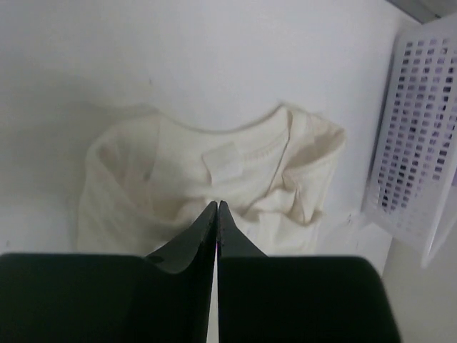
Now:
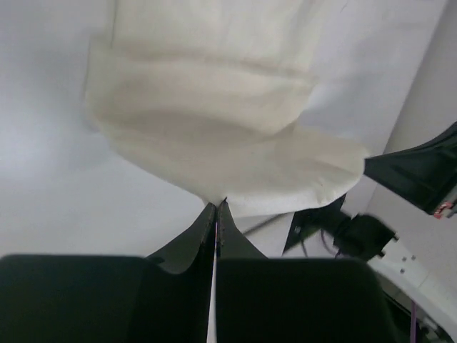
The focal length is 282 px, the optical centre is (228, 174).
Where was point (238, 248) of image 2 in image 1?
on the gripper
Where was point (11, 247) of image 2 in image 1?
out of view
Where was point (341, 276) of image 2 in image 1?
on the gripper
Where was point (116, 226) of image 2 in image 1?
out of view
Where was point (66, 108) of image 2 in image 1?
out of view
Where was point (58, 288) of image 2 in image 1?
on the gripper
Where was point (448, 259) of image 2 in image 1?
out of view
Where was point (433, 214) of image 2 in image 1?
out of view
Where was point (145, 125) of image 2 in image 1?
out of view
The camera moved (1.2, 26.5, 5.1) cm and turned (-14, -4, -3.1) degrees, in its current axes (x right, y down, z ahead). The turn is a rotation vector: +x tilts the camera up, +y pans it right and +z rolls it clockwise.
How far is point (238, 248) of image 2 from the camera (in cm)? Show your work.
In image 1: it moves with the camera, so can't triangulate
Depth ~ 8.6 cm
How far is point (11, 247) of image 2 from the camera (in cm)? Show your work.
In image 1: out of view, so can't triangulate
Depth ~ 24.4 cm
